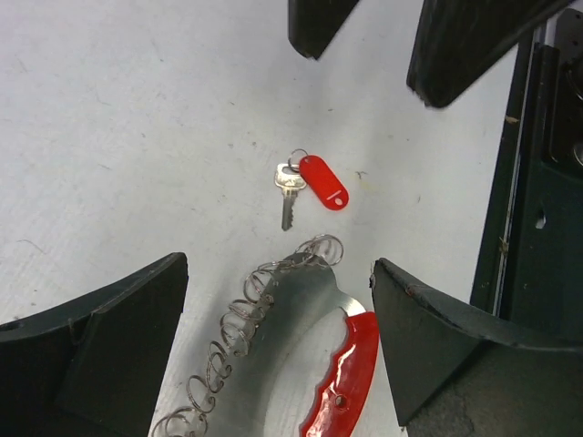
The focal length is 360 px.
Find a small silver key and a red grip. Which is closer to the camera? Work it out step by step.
Small silver key: pixel (288, 181), depth: about 26.8 cm
Red grip: pixel (341, 396), depth: about 22.4 cm
Compare the depths: 22.4 < 26.8
Closer to the camera: red grip
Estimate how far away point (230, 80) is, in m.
0.291
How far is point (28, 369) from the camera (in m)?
0.061
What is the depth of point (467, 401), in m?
0.066
